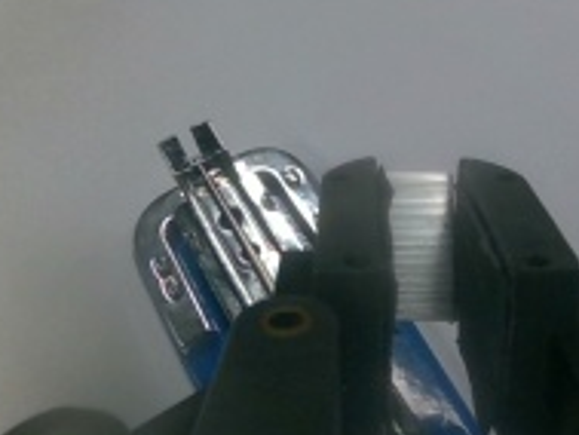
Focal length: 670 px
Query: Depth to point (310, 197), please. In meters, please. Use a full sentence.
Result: The distance between the lens and point (310, 197) is 0.189 meters.
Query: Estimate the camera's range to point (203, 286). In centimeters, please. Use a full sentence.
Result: From where the picture was taken, point (203, 286) is about 17.6 centimeters away.
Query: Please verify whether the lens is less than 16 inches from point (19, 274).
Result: yes
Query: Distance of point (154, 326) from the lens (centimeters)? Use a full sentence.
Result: The camera sees point (154, 326) at a depth of 19.5 centimeters.
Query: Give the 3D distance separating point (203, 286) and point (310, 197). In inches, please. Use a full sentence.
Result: The real-world distance between point (203, 286) and point (310, 197) is approximately 1.5 inches.
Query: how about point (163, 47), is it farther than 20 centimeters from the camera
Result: yes
